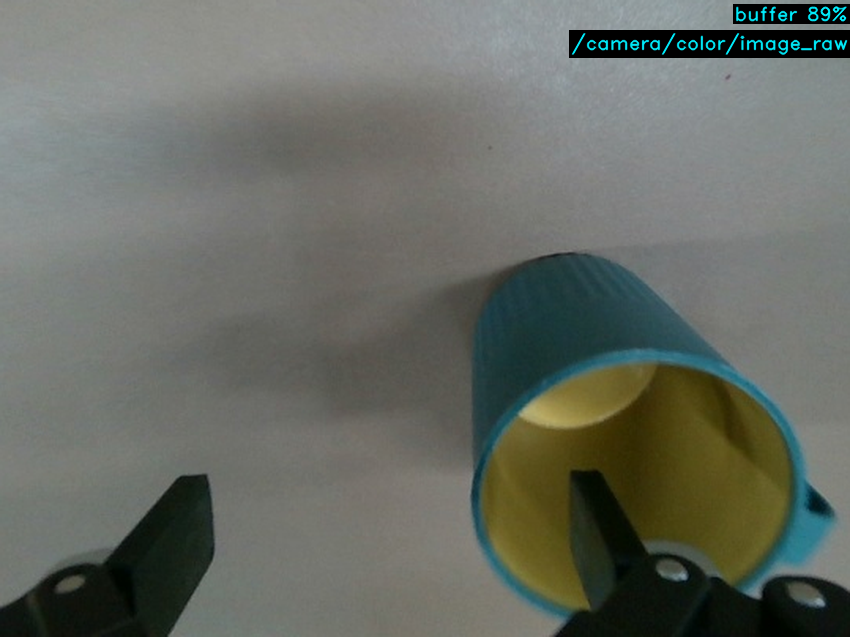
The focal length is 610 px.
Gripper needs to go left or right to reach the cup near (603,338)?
right
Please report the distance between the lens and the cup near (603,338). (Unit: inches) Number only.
6.2
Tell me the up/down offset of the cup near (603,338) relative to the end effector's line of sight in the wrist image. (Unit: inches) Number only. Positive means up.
1.6
